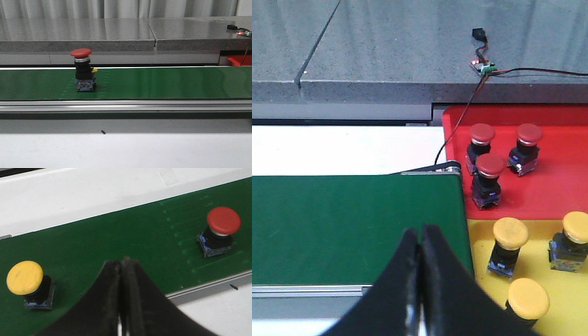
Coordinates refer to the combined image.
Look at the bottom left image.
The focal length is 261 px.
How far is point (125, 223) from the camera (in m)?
0.399
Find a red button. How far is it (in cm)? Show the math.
Location: (221, 230)
Opposite edges: (207, 220), (240, 220)
Apparent size = 240 − 207 = 33 px
True size ≈ 3.9 cm
Distance = focal length × true size ÷ apparent size = 261 × 3.9 ÷ 33 = 30.8 cm
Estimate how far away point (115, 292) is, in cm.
8.9
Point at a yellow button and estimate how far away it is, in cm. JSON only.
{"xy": [27, 283], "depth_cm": 28.7}
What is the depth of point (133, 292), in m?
0.088
